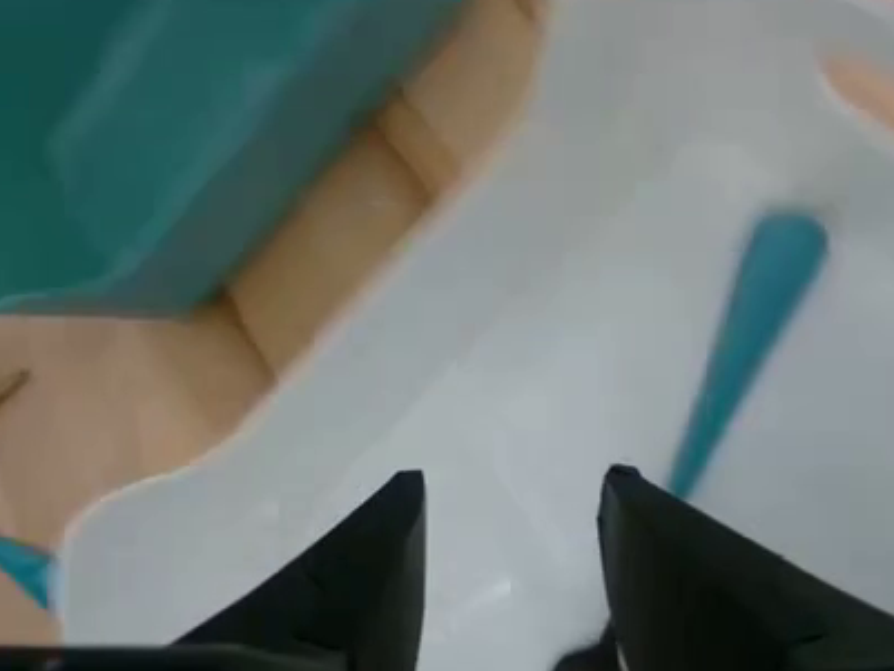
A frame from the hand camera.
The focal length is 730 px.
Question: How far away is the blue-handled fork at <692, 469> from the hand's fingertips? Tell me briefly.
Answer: About 3.3 in.

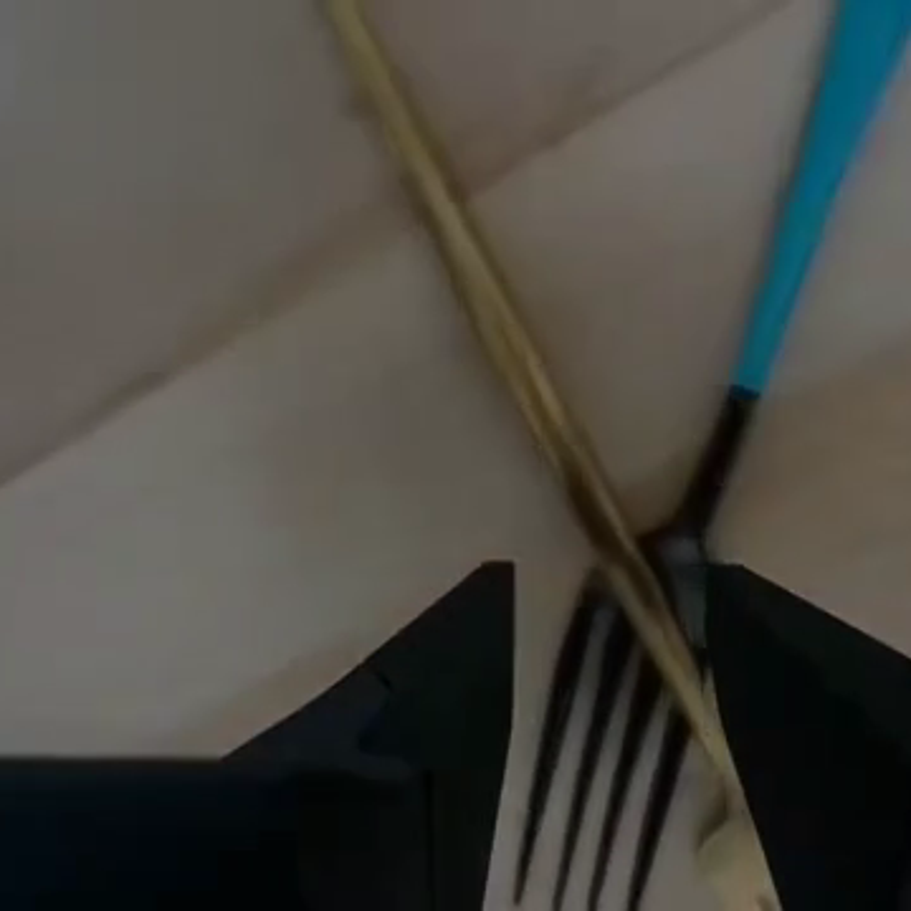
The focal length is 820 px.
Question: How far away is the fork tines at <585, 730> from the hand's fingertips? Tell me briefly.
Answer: About 1.3 in.

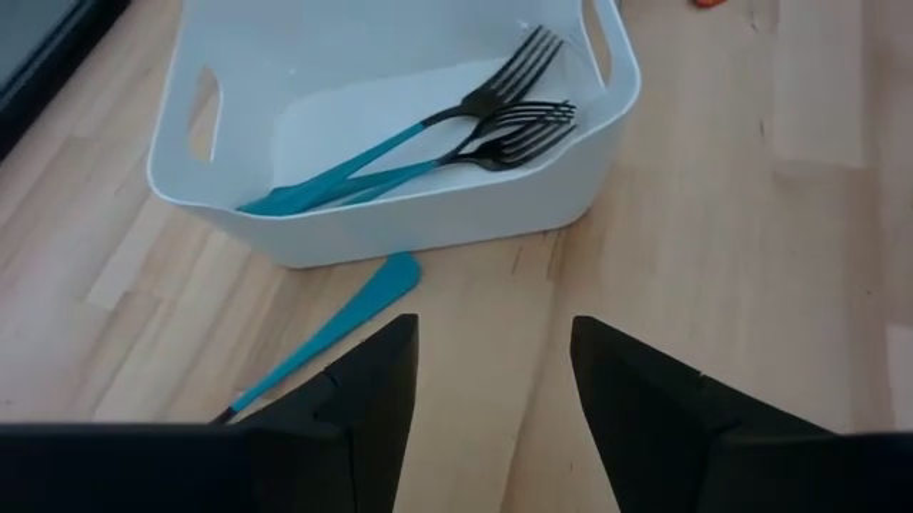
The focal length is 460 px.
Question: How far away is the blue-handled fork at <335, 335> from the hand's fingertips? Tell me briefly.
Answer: About 5.3 in.

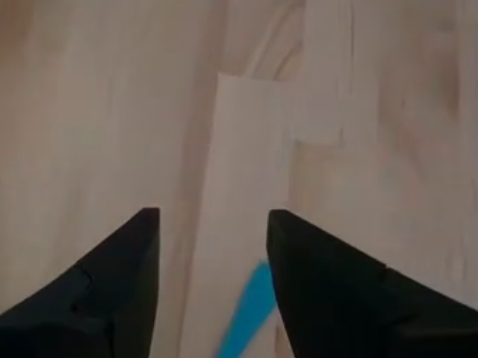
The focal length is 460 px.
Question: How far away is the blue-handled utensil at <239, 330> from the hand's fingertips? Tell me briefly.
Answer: About 5.5 in.

